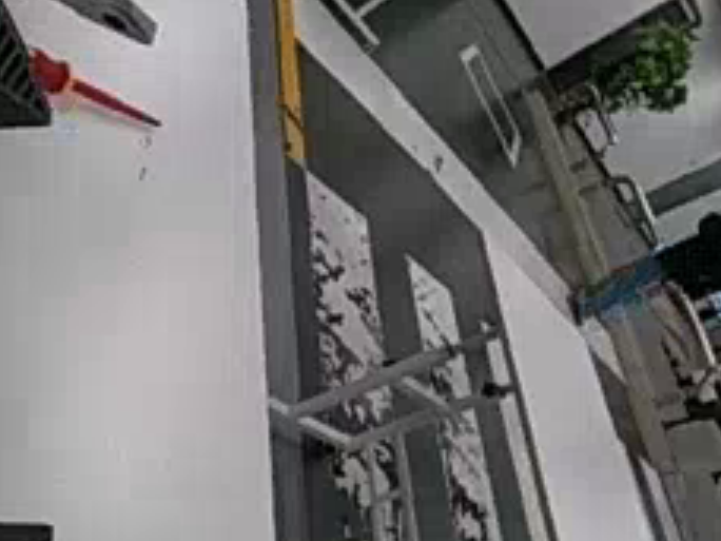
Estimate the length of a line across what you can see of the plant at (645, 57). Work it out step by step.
True size ≈ 86.7 cm
Endpoints: (643, 104), (648, 25)
Apparent size = √((648 - 643)² + (104 - 25)²) = 79 px
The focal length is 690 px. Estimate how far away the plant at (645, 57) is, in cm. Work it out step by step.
Distance from the camera = focal length × true size / apparent size = 690 × 86.7 / 79 = 757.3 cm
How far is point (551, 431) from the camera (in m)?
1.19
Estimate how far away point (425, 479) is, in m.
2.38
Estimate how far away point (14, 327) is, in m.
0.40
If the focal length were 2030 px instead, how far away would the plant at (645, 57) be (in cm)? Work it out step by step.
Distance from the camera = focal length × true size / apparent size = 2030 × 86.7 / 79 = 2227.9 cm
